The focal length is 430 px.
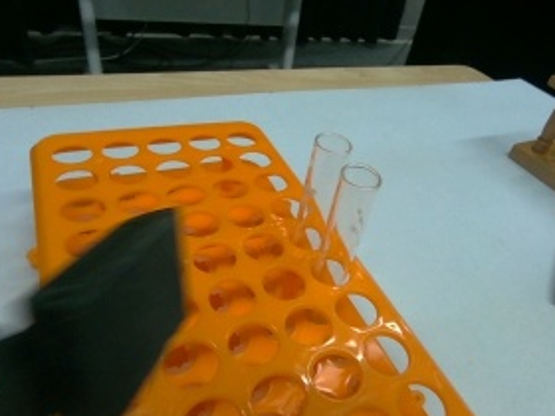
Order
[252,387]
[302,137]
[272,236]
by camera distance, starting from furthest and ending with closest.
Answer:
[302,137] > [272,236] > [252,387]

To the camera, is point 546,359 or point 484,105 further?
point 484,105

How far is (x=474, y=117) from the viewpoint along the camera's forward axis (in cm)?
46.0

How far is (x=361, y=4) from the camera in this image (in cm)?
236.4

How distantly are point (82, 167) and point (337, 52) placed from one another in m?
2.334

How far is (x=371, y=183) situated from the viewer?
154mm

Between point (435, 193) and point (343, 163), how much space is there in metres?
0.193

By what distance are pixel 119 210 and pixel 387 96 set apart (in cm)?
35.0

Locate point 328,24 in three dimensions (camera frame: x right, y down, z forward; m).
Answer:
(0.282, -1.007, 2.358)

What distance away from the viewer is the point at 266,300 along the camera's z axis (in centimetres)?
17.3

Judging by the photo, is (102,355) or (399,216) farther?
(399,216)

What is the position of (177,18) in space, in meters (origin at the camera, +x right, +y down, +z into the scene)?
(-0.369, -0.710, 1.679)

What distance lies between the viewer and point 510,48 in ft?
3.789

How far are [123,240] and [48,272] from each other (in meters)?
0.113

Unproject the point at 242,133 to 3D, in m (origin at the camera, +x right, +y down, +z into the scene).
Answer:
(-0.021, -0.046, 0.273)

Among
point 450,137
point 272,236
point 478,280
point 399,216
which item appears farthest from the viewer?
point 450,137

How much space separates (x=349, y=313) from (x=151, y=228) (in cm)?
11.9

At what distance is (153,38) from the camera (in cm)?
207.7

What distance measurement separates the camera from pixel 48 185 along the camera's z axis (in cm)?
21.1

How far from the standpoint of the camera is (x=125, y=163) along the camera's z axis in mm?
233

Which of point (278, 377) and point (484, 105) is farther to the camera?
point (484, 105)

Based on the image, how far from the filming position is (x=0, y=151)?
1.000 feet
